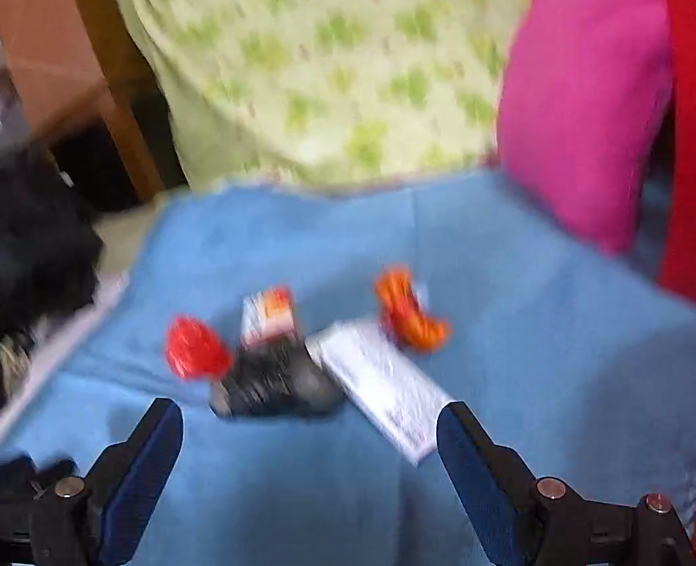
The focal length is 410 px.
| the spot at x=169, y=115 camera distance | 106.3 centimetres |
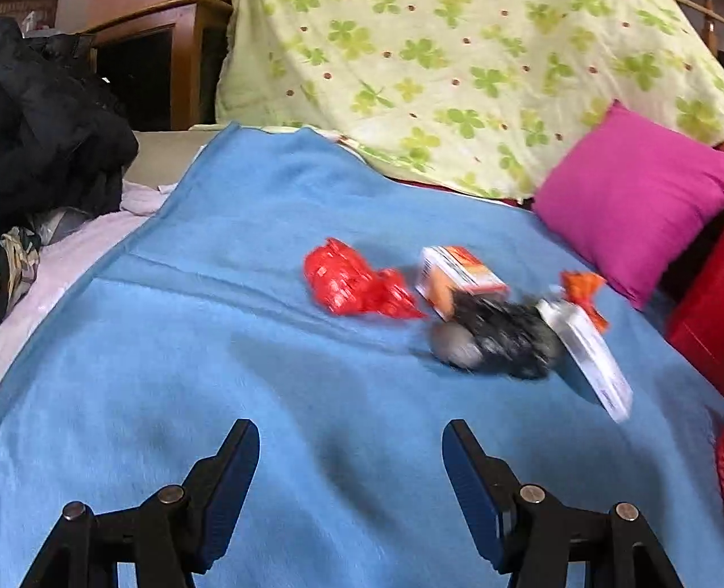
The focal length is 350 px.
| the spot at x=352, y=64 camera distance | 77.4 centimetres |
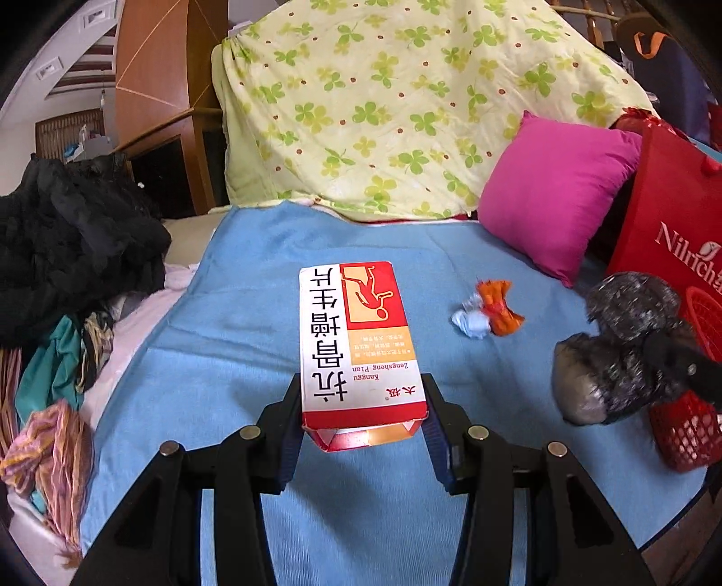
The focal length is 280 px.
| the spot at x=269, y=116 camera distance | 72.3 centimetres |
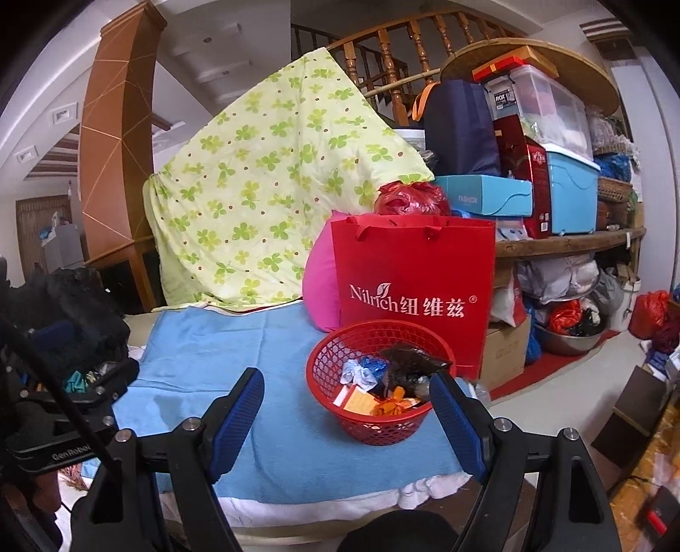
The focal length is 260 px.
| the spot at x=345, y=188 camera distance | 90.1 centimetres |
